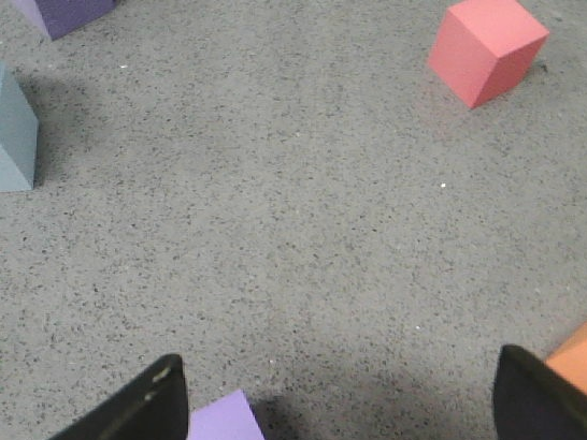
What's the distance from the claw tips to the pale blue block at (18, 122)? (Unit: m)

0.337 m in a straight line.

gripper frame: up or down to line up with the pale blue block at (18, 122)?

In the gripper's own frame, pointing straight at the pale blue block at (18, 122) requires the gripper to move up.

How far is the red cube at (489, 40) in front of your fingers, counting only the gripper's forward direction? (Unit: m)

0.346 m.

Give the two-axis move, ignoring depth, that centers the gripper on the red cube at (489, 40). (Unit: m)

You'd go 0.111 m to the right and 0.075 m up.

